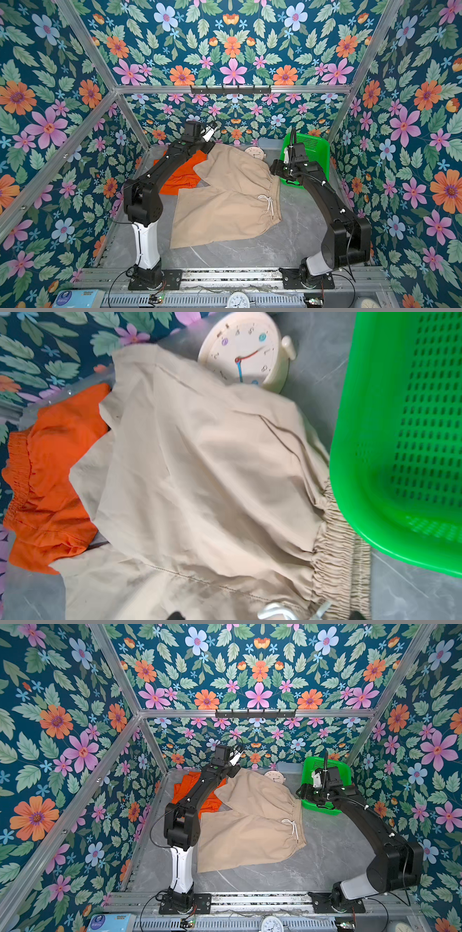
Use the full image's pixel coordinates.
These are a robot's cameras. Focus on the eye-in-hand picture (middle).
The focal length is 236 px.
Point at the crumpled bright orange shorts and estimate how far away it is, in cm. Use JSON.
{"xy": [56, 488], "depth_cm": 48.0}
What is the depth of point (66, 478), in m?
0.472
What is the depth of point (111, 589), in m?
0.405
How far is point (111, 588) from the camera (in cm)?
40.6
